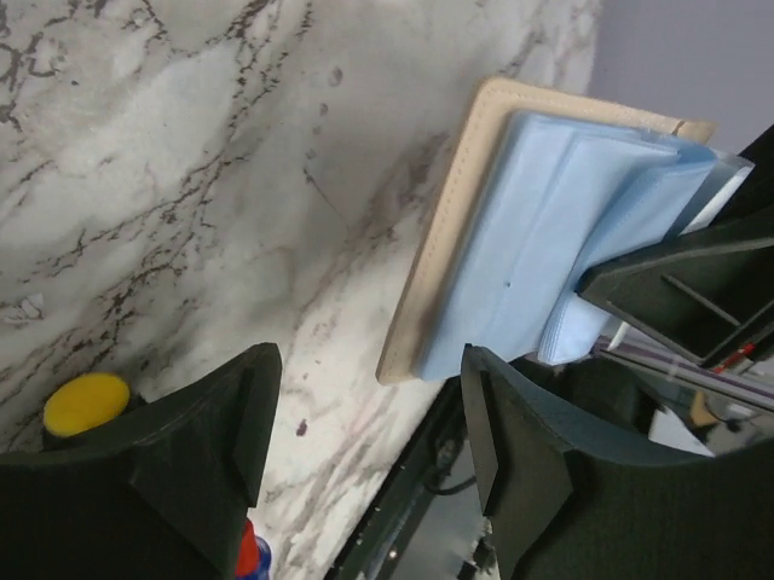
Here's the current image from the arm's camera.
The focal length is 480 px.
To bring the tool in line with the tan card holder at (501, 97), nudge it right.
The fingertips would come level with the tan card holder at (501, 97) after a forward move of 2.6 cm.
